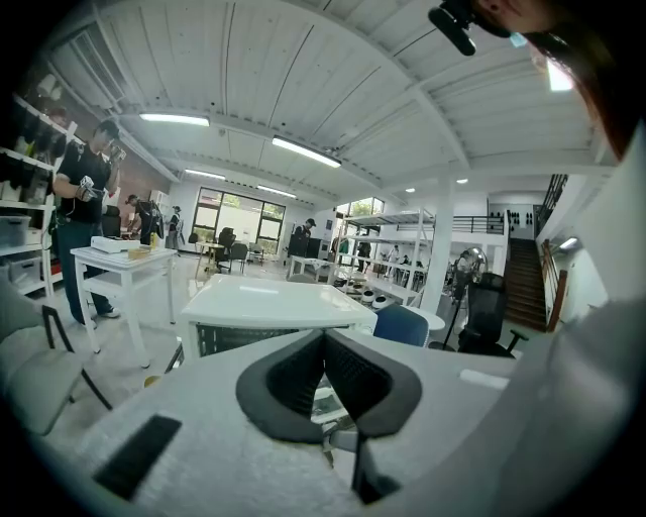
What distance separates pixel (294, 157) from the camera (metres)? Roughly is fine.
3.0 metres
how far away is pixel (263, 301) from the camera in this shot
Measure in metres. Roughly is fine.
0.3 metres
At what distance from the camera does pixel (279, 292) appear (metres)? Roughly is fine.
0.4 metres
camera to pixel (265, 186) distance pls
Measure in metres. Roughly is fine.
4.2 metres
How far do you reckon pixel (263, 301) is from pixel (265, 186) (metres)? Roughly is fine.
4.7 metres
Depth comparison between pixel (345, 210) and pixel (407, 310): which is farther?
pixel (345, 210)
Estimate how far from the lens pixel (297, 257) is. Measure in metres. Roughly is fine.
3.2 metres
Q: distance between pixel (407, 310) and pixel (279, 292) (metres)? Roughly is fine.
0.7 metres
